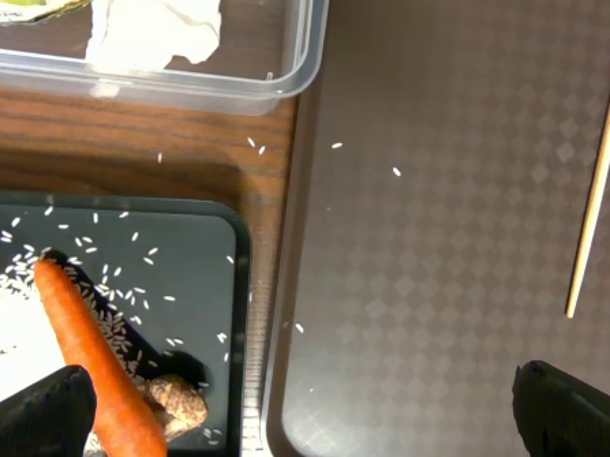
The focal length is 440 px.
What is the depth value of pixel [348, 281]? It's about 300 mm away.
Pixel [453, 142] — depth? Depth: 305 mm.
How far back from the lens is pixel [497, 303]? Roughly 314 mm.
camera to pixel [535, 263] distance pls About 317 mm.
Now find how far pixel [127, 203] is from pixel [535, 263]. It's about 283 mm.
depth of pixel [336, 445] Maybe 304 mm.
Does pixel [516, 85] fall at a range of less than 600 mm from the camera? Yes.
